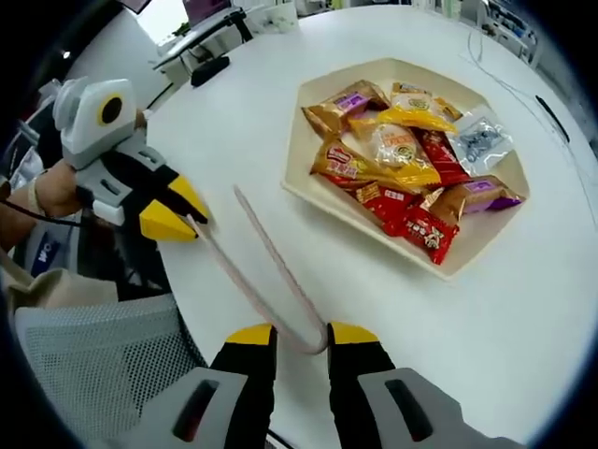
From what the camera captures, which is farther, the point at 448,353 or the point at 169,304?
the point at 169,304

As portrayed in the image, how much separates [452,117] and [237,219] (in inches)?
8.59

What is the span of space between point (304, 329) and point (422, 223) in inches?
4.10

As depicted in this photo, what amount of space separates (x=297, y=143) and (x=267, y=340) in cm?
12.8

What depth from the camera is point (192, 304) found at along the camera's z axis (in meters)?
0.155

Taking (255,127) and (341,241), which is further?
(255,127)

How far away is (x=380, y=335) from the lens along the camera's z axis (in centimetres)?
11.1

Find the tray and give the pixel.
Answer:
(322,201)

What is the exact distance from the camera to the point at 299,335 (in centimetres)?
12.5

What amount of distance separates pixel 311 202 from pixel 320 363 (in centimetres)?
10.8

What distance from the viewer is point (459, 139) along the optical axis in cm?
11.1

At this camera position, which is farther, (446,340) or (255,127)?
(255,127)

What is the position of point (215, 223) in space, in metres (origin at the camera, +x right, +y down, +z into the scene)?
(-0.079, -0.008, 0.169)

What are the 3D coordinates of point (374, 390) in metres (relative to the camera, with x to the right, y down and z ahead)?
(0.023, 0.051, 0.046)

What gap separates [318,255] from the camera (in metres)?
0.137

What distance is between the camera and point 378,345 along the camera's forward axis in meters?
0.074

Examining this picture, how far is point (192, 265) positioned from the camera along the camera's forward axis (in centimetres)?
16.5

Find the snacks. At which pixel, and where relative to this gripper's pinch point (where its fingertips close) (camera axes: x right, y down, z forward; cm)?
[402,154], offset (5.6, -10.7, -1.4)

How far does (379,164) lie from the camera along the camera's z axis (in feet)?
0.384
